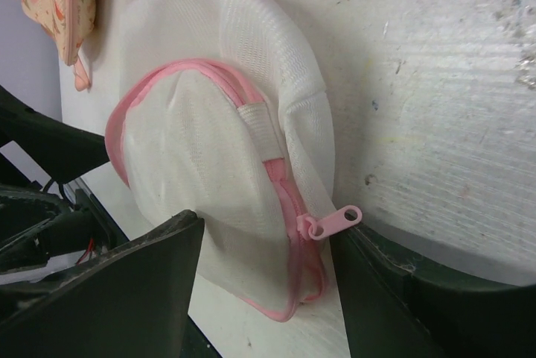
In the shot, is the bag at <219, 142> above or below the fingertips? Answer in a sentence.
In the shot, the bag at <219, 142> is above the fingertips.
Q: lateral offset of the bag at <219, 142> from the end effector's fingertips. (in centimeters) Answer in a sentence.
In the left-right direction, the bag at <219, 142> is displaced from the claw by 1.9 cm to the left.
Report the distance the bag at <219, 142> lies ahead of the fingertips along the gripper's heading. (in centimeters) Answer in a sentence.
The forward distance from the fingertips along the approach axis to the bag at <219, 142> is 1.8 cm.
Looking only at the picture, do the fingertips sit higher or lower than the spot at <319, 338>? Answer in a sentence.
The fingertips are higher in the picture.
